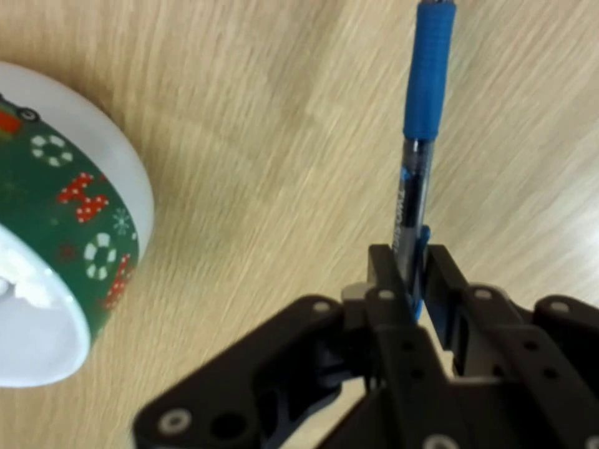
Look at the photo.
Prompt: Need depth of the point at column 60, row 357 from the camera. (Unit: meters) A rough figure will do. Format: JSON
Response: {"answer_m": 0.19}

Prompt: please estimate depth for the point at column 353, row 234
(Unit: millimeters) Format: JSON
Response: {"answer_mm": 234}

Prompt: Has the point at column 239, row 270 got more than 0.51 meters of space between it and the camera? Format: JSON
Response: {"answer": false}

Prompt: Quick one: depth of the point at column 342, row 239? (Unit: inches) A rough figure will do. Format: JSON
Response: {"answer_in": 9}

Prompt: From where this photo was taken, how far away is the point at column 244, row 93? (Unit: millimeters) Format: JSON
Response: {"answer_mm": 194}

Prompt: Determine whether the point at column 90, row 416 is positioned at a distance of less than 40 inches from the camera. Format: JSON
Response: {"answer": true}

